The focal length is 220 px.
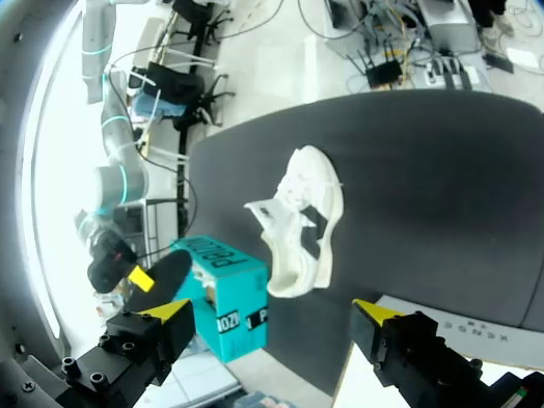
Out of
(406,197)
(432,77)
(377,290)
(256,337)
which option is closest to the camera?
(406,197)

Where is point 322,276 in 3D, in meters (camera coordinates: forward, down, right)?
(0.414, 0.145, 0.101)

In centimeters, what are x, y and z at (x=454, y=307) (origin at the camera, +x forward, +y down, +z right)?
(22.6, 15.6, 28.8)

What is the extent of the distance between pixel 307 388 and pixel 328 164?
1988 mm

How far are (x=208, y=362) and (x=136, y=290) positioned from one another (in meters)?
3.323

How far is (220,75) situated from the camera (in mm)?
2199

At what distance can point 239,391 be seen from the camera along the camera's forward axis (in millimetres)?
2173

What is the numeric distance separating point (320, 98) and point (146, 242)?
8.196 feet

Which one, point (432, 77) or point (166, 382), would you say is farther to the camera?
point (166, 382)

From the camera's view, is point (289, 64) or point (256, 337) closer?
point (256, 337)

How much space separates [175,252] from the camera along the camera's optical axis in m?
0.333

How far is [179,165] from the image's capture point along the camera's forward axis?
10.158 ft

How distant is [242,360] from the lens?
2.181 meters

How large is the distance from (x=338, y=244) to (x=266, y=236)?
0.141 meters

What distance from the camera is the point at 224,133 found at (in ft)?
2.384

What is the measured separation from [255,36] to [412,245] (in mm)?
2422

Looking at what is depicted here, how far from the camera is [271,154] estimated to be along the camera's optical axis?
0.544 metres

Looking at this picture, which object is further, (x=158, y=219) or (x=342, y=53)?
(x=158, y=219)

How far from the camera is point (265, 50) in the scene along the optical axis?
1.711 metres

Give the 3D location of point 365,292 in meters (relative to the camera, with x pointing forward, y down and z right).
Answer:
(0.356, 0.161, 0.174)

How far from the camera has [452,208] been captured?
24.4 cm

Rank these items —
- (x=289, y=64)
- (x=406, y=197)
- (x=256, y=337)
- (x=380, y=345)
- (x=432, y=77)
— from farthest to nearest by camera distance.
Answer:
(x=289, y=64), (x=432, y=77), (x=256, y=337), (x=406, y=197), (x=380, y=345)

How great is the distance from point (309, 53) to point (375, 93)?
1.356m
